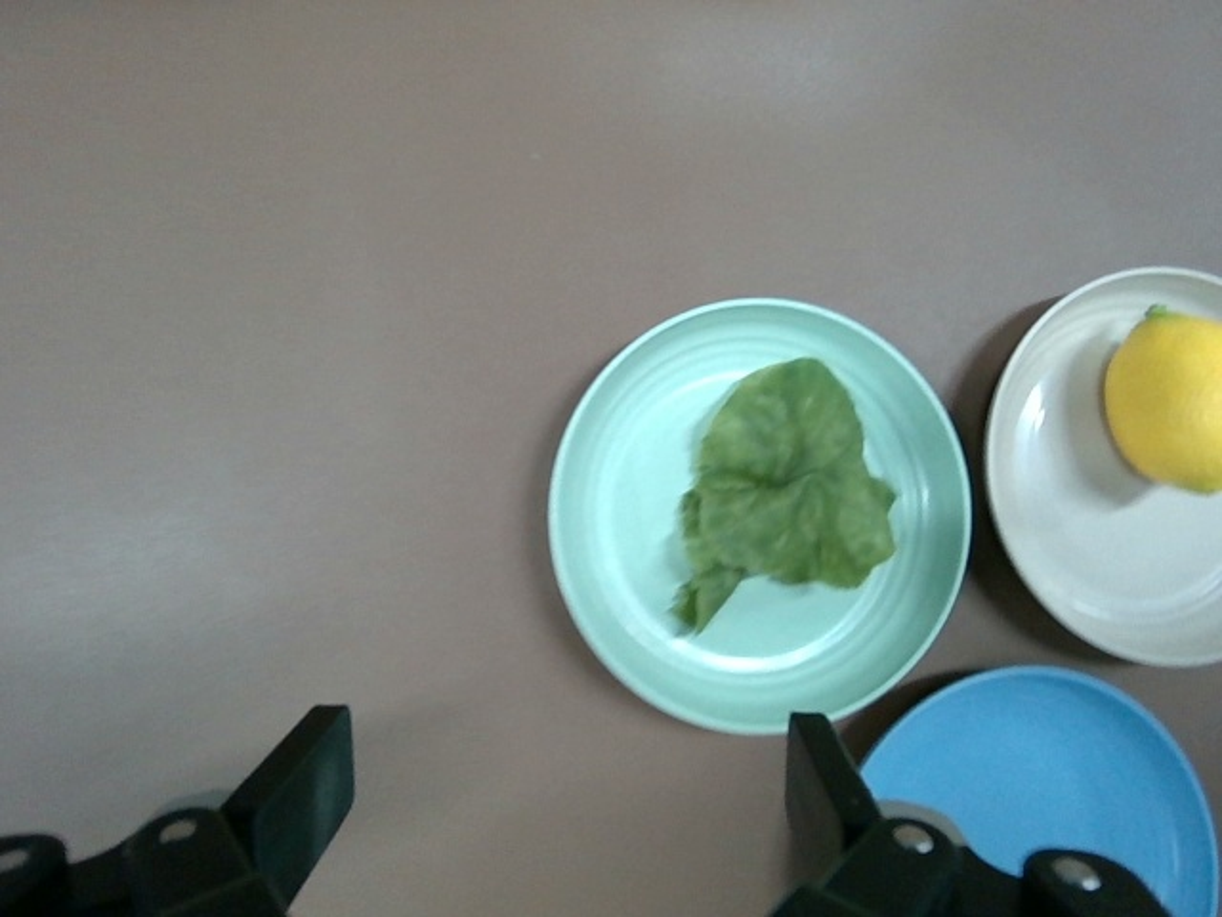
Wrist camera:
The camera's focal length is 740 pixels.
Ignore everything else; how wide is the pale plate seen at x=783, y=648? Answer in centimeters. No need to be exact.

~20 centimeters

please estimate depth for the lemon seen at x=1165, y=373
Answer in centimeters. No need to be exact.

~34 centimeters

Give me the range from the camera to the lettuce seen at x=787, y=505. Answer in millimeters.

~340 millimeters

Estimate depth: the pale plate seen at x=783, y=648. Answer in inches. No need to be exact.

~14 inches

